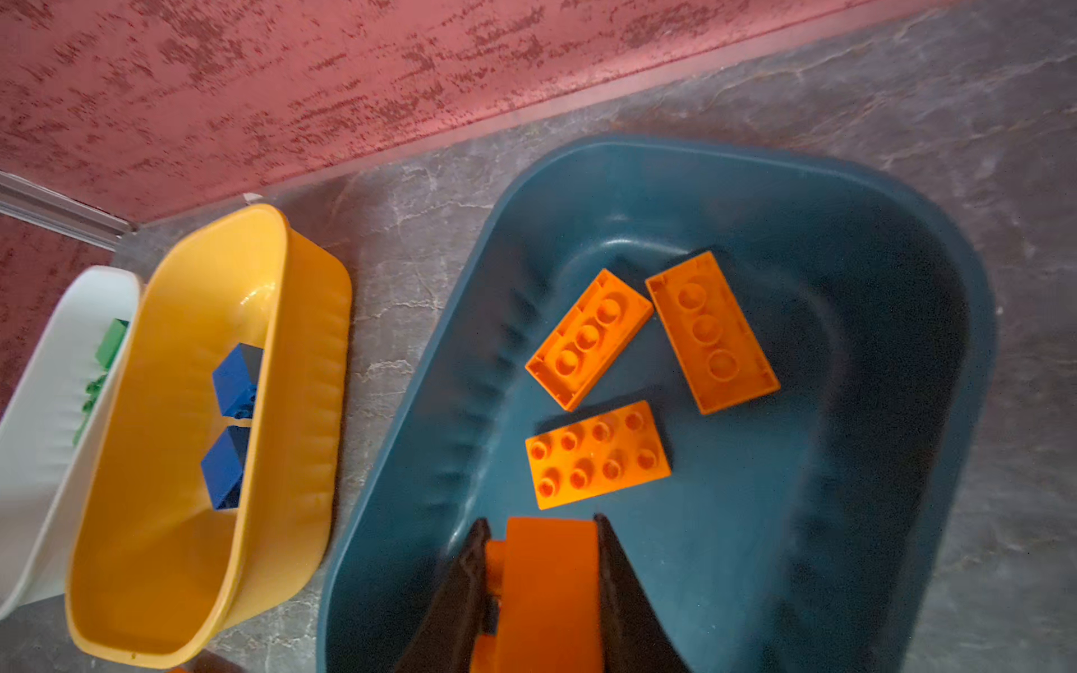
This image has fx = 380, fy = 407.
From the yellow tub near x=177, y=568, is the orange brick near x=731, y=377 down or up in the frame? up
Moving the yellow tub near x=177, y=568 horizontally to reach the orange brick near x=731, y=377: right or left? right
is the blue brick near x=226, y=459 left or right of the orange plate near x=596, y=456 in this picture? left
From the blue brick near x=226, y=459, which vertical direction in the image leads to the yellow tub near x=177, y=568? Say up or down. down
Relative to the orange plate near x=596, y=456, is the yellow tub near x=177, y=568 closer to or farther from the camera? farther
